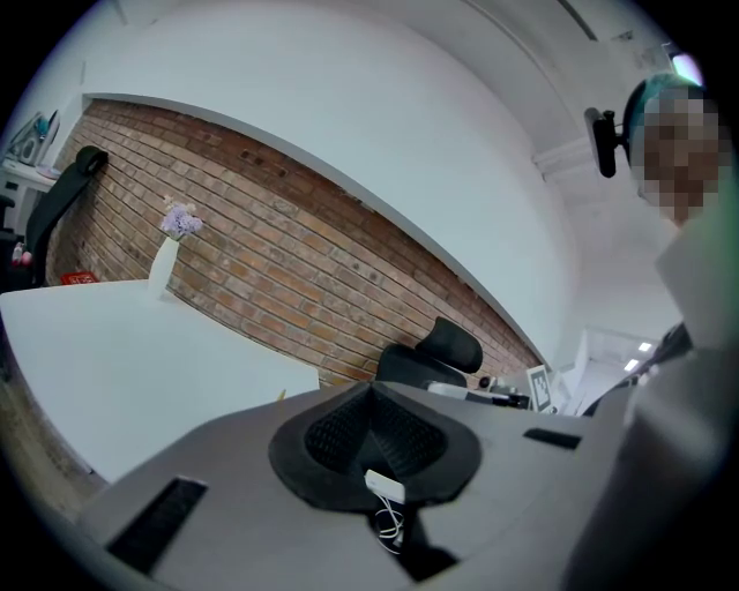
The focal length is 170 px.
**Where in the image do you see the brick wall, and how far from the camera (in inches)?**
289,253, 24.5 inches

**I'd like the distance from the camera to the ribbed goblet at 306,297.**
Can't see any ribbed goblet.

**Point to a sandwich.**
Sandwich not visible.

